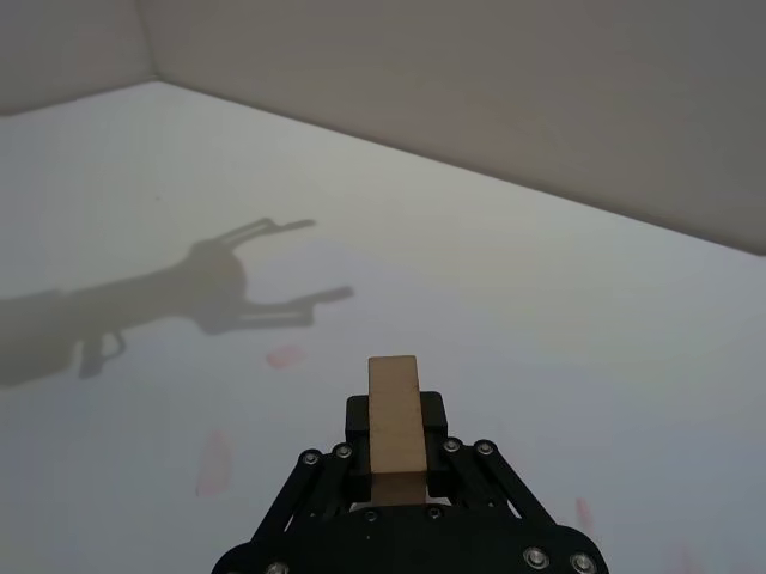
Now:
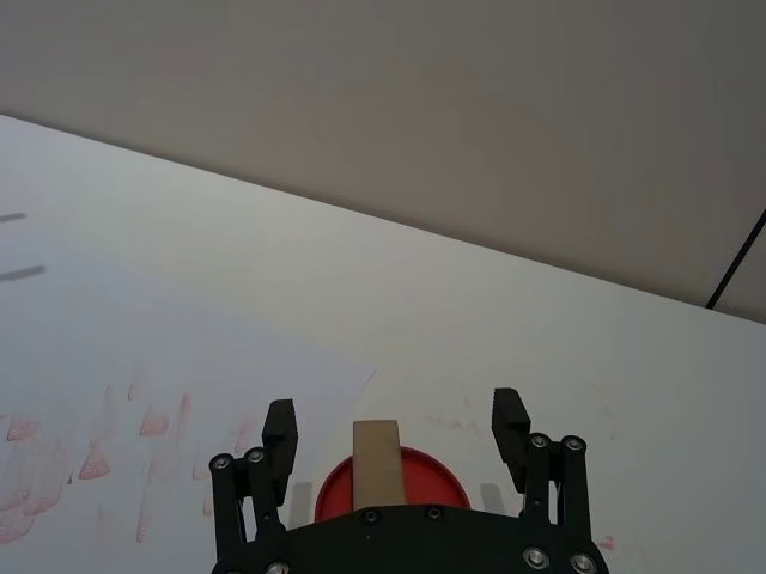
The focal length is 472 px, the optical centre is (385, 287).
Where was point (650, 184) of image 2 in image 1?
out of view
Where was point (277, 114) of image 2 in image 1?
[580, 119]
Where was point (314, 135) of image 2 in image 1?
[627, 147]
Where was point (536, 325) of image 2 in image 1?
out of view
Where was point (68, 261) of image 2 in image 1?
[361, 291]
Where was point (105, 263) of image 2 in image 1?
[401, 298]
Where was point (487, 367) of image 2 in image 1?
out of view
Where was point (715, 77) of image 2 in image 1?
out of view
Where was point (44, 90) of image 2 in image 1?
[303, 88]
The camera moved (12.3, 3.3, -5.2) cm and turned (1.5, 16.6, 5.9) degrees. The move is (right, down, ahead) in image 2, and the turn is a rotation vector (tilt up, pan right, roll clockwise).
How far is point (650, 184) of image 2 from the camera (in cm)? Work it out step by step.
Same point in image 1: out of view, so can't triangulate
Depth: about 34.1 cm
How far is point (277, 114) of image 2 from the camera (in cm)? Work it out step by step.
Same point in image 1: (580, 119)
Lens distortion: small
Corrected for the turn = (580, 119) rotated by (-1.5, -16.6, -5.9) degrees = (417, 132)
Disparity in x = 417 - 277 = 140 px
Pixels from centre = 417 - 385 = 32 px
Depth = (focal length * move right - pixels from centre * move ahead) / disparity = (472 * 12.3 - 32 * (-5.2)) / 140 = (5805.6 - (-166.4)) / 140 = 5972 / 140 = 42.7 cm
